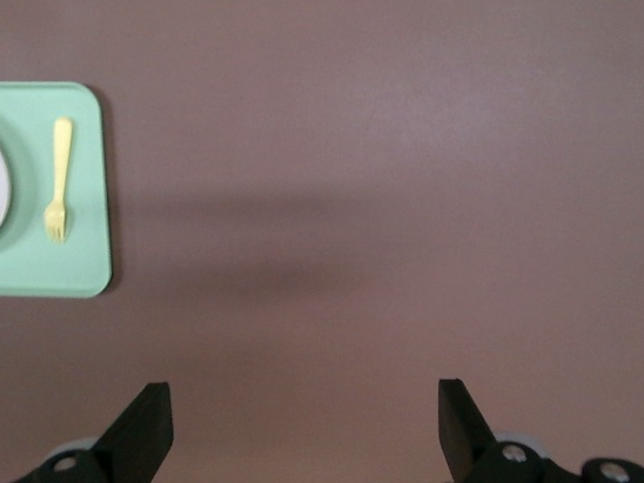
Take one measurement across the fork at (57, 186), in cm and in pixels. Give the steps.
Actual span ≈ 15.5 cm
Edges: (54, 240), (63, 116)
Span in pixels = √((63 − 54)² + (240 − 116)²) = 124 px
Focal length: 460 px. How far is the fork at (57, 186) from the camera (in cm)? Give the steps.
Distance = focal length × actual span / span in pixels = 460 × 15.5 / 124 = 57.5 cm
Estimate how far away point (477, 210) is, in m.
0.54
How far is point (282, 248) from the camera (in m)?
0.56
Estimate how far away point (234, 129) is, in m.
0.54
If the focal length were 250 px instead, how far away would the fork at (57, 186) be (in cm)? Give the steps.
Distance = focal length × actual span / span in pixels = 250 × 15.5 / 124 = 31.2 cm
